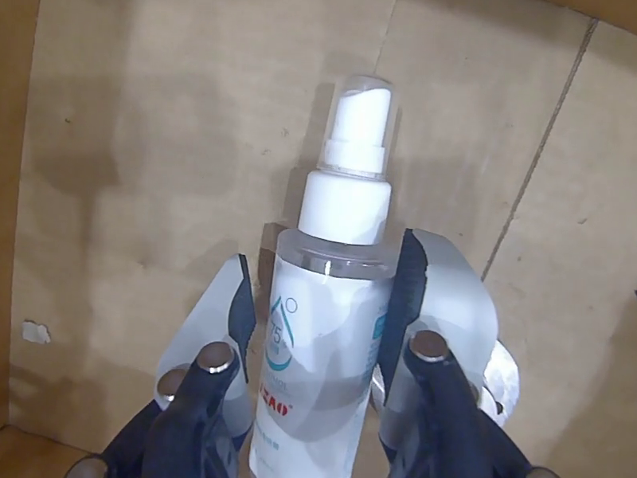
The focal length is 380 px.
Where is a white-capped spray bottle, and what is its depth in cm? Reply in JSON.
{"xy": [334, 265], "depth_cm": 10.6}
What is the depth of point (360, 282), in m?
0.106
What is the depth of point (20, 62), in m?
0.121
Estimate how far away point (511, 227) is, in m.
0.133
